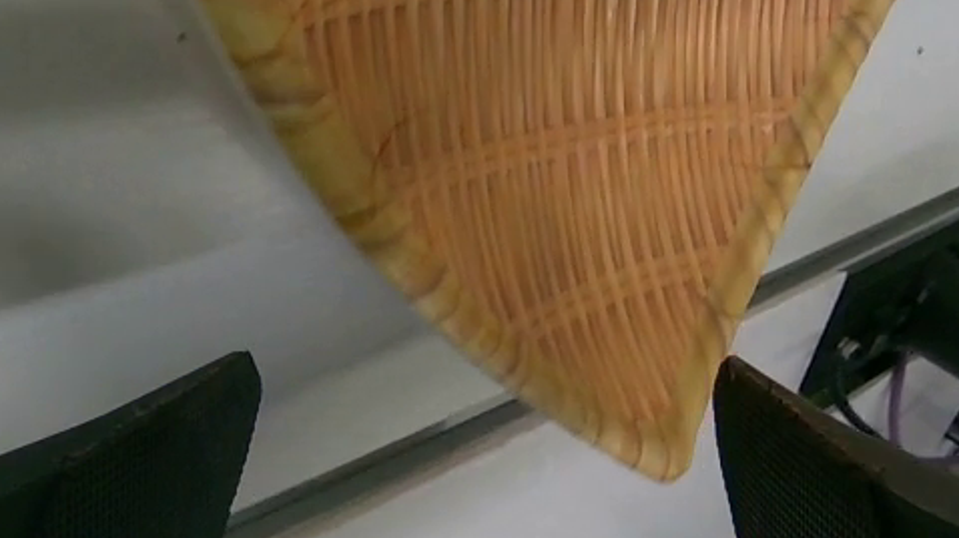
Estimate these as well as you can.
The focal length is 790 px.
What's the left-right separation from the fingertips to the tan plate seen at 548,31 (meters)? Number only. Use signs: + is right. 0.014
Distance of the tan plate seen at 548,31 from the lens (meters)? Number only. 0.178
